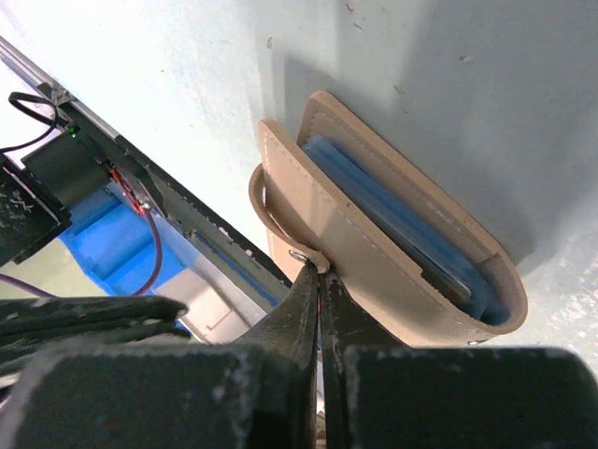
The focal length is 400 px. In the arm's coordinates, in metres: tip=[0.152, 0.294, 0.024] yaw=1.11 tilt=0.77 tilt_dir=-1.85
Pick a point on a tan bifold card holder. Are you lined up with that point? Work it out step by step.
Tan bifold card holder: at (322, 231)
Where the gripper would land, going straight down: (346, 248)
Gap right in the image ≈ 0.003 m
Gap up in the image ≈ 0.036 m
Image right, in the arm's axes = (cos(yaw), sin(yaw)) = (cos(1.11), sin(1.11)) = (0.445, 0.896)
Image up, in the arm's axes = (-sin(yaw), cos(yaw)) = (-0.896, 0.445)
Move = gap right * image right + gap up * image up = 0.003 * (0.445, 0.896) + 0.036 * (-0.896, 0.445) = (-0.031, 0.019) m
Goal = tip + move = (0.152, 0.294) + (-0.031, 0.019) = (0.121, 0.313) m
Length of the move = sqrt((-0.031)^2 + 0.019^2) = 0.036 m
Lined up (within 0.02 m)? 0.036 >= 0.02, so no
